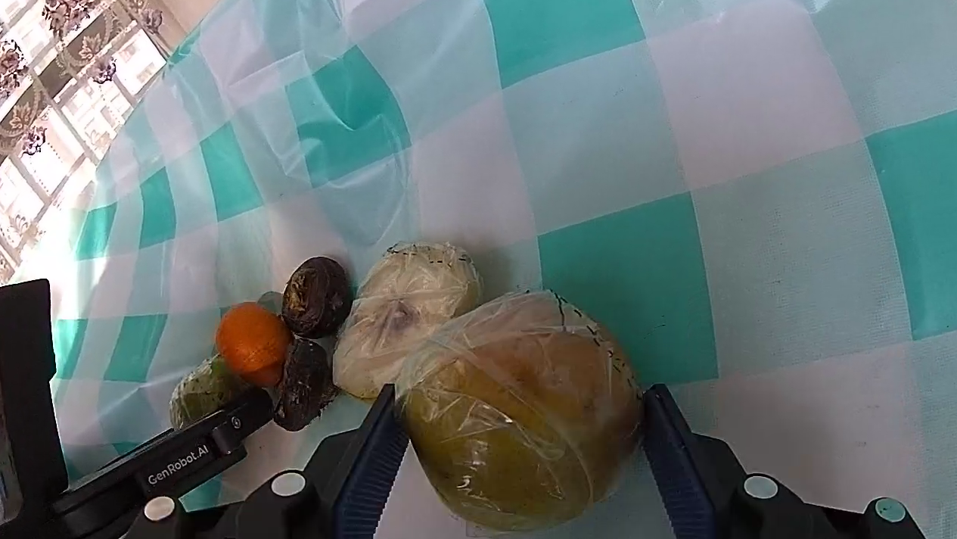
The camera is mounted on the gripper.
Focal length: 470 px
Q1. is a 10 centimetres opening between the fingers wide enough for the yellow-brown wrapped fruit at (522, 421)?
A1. Yes

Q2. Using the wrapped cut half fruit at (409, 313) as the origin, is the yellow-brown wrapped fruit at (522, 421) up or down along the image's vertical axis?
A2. Down

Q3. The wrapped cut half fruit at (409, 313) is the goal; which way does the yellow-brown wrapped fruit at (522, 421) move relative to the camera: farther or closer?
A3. Farther

